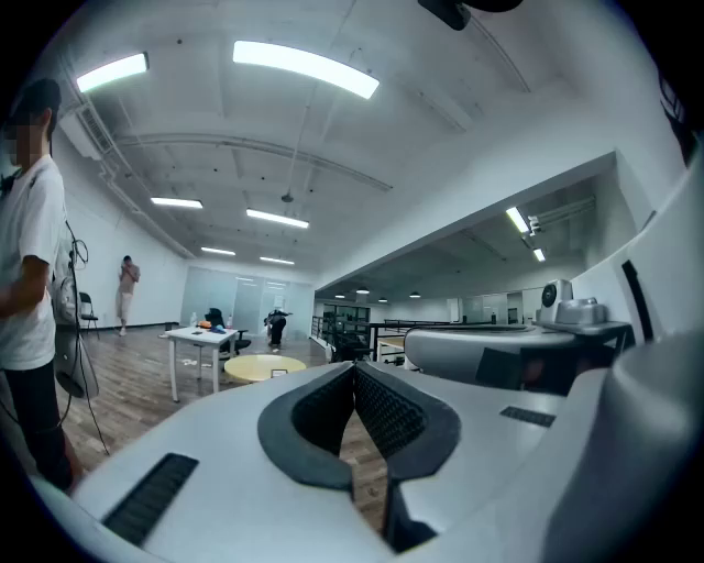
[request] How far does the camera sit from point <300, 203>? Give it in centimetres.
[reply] The camera is 382.6 centimetres from point <300, 203>.
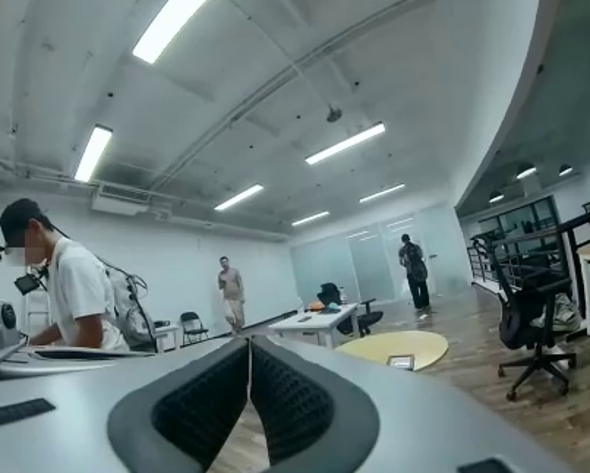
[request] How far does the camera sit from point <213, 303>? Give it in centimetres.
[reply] The camera is 504.4 centimetres from point <213, 303>.
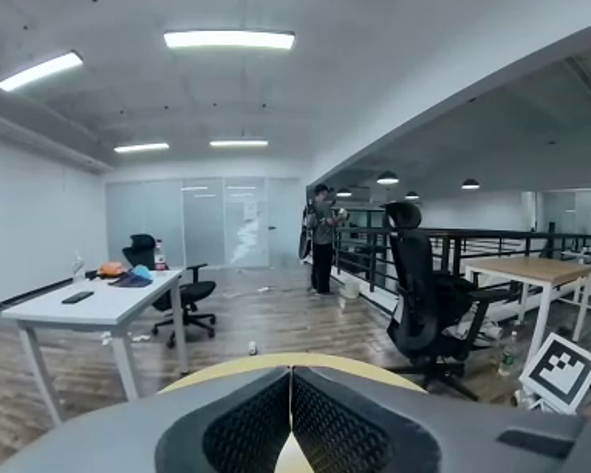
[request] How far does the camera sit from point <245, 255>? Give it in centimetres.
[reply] The camera is 602.2 centimetres from point <245, 255>.
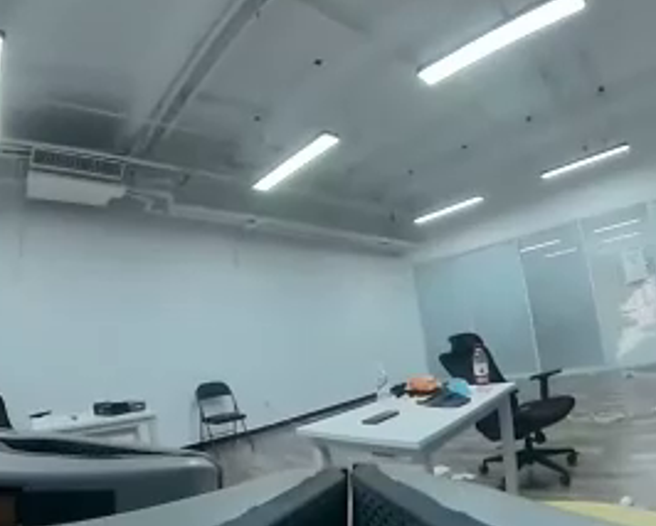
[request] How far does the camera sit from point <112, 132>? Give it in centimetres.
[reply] The camera is 359.3 centimetres from point <112, 132>.
